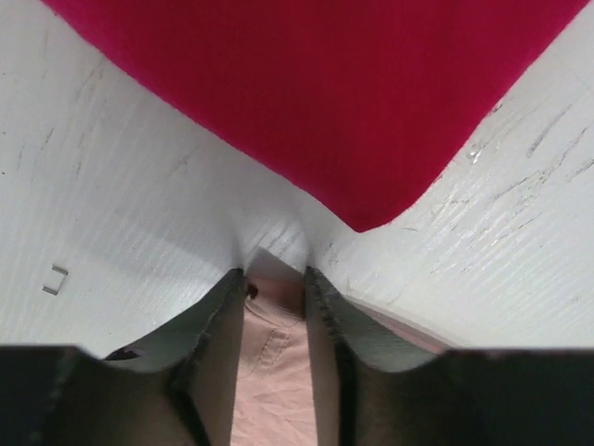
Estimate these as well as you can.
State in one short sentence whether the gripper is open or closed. The gripper is mostly closed, with a bit of cloth between its fingertips.
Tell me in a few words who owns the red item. Can't tell from the photo.
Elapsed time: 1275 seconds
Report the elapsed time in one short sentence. The elapsed time is 1275 seconds.
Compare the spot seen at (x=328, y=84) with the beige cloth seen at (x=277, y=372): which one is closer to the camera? The spot seen at (x=328, y=84).
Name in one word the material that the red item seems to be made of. Fabric
